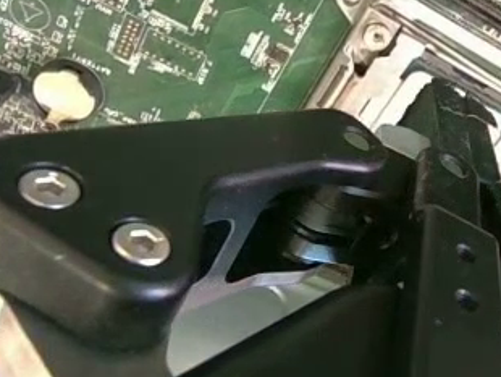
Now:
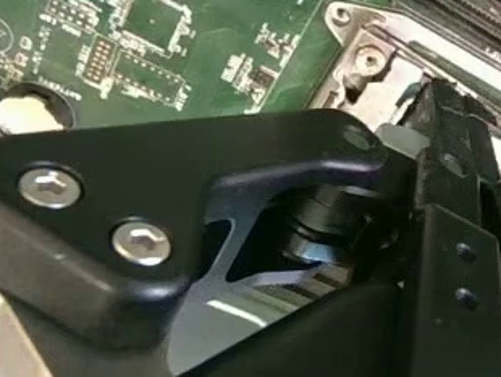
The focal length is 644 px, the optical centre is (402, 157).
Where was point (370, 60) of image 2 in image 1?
[377, 36]
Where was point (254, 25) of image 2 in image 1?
[271, 4]
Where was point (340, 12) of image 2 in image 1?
out of view
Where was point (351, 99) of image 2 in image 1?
[359, 73]
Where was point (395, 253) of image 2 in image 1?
on the gripper
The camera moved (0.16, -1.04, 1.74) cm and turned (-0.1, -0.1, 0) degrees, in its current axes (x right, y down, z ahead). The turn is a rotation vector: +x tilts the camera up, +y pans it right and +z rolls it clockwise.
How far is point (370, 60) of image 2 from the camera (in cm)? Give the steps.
Match in image 1: (377, 36)
Lens distortion: small
With the camera's turn undone = (377, 36) rotated by (0.1, 0.1, 0) degrees = (378, 35)
Parallax in y = 35 - 60 = -25 px
Pixels from centre = 35 - 157 = -122 px
Depth = (focal length × move down - pixels from centre × move ahead) / parallax = (644 × (-1.04) - (-122) × 1.74) / (-25) = (-669.76 - (-212.28)) / (-25) = -457.48 / (-25) = 18.3 cm
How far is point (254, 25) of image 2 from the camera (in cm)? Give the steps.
Match in image 1: (271, 4)
Lens distortion: small
With the camera's turn undone = (271, 4) rotated by (0.1, 0.1, 0) degrees = (272, 3)
Parallax in y = 3 - 25 = -22 px
Pixels from centre = 3 - 157 = -154 px
Depth = (focal length × move down - pixels from centre × move ahead) / parallax = (644 × (-1.04) - (-154) × 1.74) / (-22) = (-669.76 - (-267.96)) / (-22) = -401.8 / (-22) = 18.3 cm
